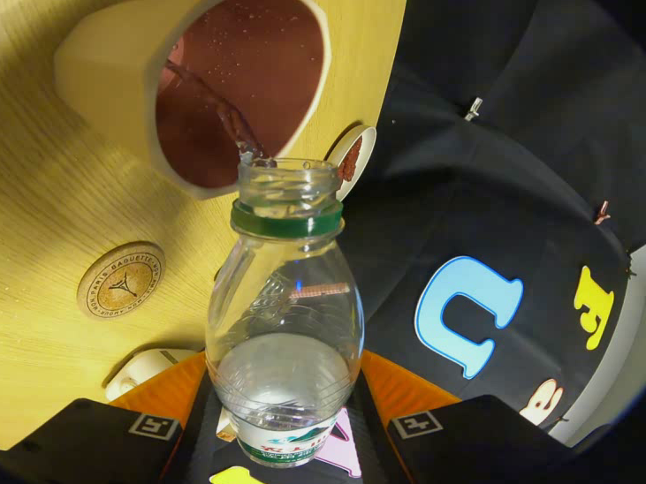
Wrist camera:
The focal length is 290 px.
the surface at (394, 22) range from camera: 37 cm
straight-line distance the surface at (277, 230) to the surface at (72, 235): 18 cm
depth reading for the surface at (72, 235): 15 cm
